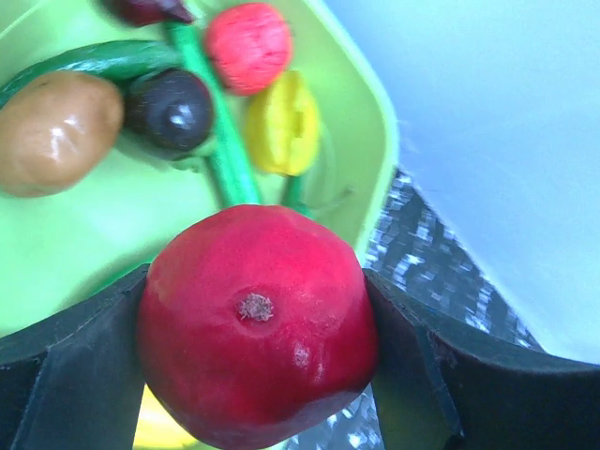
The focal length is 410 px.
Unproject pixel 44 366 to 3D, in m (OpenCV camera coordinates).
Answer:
(-0.040, 0.022, 0.060)

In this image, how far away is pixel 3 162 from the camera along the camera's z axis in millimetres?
199

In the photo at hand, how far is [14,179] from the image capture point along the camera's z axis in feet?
0.670

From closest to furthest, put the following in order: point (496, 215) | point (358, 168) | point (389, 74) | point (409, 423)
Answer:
1. point (409, 423)
2. point (358, 168)
3. point (389, 74)
4. point (496, 215)

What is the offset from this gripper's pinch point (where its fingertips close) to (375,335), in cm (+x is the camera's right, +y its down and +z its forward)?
(3.5, 1.0, -3.9)

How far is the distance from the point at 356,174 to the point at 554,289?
0.379 meters

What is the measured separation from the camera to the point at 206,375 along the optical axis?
0.093 metres

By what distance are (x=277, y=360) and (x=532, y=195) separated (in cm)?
44.7

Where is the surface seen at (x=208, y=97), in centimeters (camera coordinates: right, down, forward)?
(-6.2, -8.6, 27.2)

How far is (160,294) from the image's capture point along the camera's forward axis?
10.1cm

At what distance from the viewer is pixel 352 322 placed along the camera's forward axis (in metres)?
0.105

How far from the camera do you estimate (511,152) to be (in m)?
0.423

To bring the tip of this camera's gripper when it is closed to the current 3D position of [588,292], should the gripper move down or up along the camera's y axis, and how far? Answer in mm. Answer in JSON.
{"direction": "down", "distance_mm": 67}

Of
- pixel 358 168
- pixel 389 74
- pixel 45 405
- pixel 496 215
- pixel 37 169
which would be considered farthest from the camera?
pixel 496 215

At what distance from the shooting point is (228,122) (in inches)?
12.47

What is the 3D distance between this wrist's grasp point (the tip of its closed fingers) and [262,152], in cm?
20.1

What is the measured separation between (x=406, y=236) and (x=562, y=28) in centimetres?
24.9

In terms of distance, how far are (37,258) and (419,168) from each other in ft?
1.322

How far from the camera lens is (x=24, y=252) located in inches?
9.50

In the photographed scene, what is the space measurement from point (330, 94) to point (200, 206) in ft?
0.518

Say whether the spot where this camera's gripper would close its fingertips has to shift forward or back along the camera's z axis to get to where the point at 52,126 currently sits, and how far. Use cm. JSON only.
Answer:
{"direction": "forward", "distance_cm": 5.9}

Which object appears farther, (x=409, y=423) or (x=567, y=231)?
(x=567, y=231)

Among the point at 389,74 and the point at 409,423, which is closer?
the point at 409,423

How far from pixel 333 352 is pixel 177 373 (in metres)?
0.038

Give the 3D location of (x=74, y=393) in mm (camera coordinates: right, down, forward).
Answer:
(-40, 30, 68)

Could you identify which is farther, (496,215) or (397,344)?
(496,215)

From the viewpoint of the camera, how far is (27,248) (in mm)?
243
